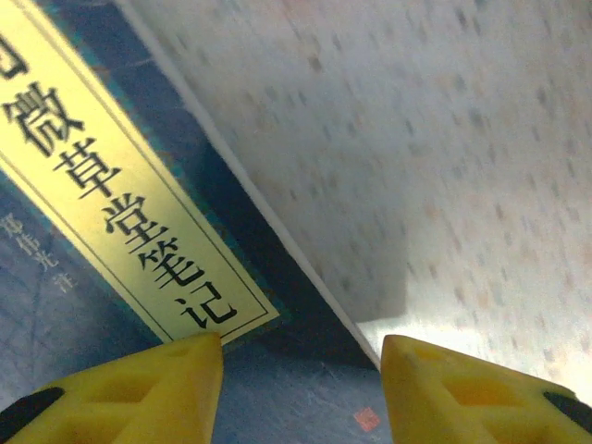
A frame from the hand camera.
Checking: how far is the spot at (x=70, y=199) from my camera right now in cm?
8.0 cm
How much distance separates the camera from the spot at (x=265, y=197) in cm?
9.3 cm
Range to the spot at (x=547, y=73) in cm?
8.8 cm
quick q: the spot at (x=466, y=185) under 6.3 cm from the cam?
Nope
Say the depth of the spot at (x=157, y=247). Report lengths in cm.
8.6 cm
